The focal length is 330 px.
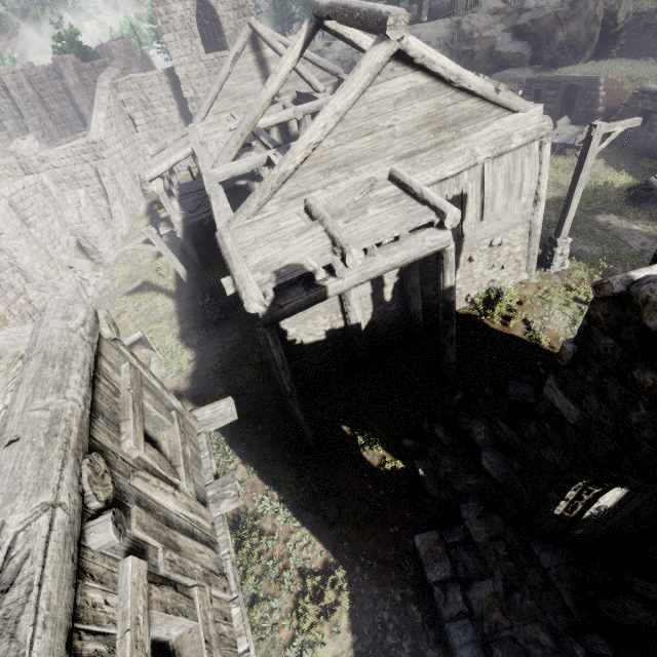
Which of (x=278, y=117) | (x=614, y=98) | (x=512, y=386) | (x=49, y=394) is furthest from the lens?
(x=614, y=98)

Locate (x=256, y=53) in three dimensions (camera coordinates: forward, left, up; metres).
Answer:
(16.70, 3.68, 13.96)

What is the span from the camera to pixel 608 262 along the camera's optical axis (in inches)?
477

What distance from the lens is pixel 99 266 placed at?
822 inches

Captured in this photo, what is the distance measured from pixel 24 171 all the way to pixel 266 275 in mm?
26558

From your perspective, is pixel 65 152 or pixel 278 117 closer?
pixel 278 117

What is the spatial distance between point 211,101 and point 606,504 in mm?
21455

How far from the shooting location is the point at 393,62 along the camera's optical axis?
22.0 ft

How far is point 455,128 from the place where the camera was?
8250 mm

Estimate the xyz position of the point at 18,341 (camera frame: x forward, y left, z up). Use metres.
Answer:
(3.69, 3.48, -0.14)

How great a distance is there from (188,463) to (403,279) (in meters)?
7.81

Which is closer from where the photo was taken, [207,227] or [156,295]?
[156,295]

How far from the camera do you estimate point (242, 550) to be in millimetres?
8562

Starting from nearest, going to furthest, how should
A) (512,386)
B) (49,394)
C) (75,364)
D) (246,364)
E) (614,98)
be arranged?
(49,394) → (75,364) → (512,386) → (246,364) → (614,98)

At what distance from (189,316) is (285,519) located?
1056 centimetres

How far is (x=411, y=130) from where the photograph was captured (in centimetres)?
784

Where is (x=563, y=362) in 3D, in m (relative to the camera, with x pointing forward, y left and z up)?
(4.64, -3.31, -0.49)

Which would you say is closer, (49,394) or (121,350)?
(49,394)

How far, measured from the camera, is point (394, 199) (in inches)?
300

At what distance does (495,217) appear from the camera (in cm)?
1023

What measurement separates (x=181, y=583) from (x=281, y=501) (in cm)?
664

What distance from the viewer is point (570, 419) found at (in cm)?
482

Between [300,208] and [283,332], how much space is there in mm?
3616
